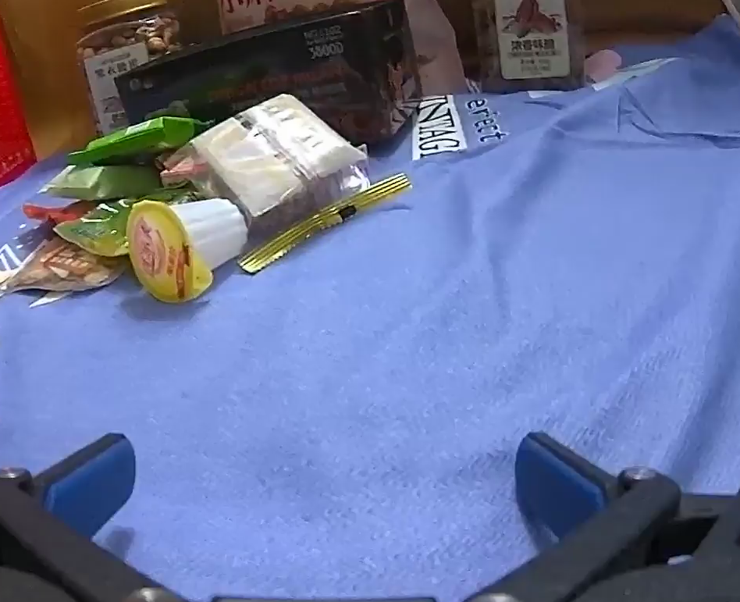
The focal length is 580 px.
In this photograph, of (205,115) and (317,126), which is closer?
(317,126)

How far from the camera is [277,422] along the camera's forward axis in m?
0.181

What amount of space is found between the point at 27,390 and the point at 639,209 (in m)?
0.290

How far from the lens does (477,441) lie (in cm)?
16.2

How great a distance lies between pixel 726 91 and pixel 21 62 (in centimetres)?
70.1

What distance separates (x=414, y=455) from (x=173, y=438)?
8.0 cm

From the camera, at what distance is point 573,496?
100mm

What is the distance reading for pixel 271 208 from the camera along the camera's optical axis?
0.262 m

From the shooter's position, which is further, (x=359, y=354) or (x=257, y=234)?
(x=257, y=234)

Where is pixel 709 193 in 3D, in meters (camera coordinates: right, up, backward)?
(0.177, 0.055, -0.260)

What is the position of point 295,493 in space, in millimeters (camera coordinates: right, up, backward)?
(-21, -54, -156)

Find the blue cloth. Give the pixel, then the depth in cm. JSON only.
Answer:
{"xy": [496, 307], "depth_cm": 21.3}

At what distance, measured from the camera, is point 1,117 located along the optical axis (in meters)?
0.500

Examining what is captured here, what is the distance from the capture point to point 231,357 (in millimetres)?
214

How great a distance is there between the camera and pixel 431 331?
208 mm

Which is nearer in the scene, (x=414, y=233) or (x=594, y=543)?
(x=594, y=543)

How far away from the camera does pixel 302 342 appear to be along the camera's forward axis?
21.5 cm

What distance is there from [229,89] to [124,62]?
167 millimetres
